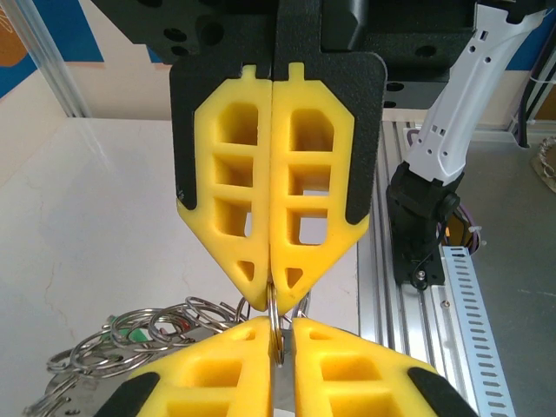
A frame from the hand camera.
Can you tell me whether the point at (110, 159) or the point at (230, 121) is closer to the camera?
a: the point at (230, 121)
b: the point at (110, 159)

a

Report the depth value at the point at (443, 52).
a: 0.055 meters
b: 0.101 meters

b

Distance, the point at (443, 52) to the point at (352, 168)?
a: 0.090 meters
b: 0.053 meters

b

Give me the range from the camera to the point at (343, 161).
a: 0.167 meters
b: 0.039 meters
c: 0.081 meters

c

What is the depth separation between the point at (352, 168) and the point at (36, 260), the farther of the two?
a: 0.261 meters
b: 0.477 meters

b

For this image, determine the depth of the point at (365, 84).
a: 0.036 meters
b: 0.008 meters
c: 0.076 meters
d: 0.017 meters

c

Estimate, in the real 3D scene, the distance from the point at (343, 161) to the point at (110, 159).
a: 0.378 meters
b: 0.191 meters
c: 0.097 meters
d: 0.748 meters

d

